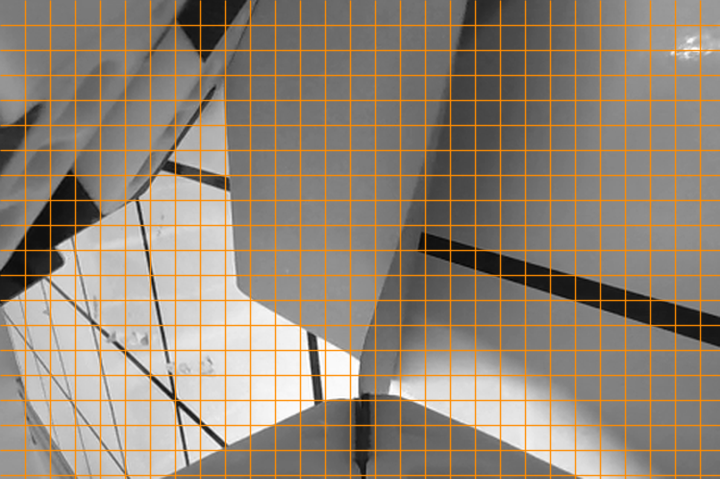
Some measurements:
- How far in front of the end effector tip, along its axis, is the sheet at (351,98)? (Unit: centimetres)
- around 3.7 cm
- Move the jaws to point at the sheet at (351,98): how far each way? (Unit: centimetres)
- left by 0.2 cm; up by 4.2 cm
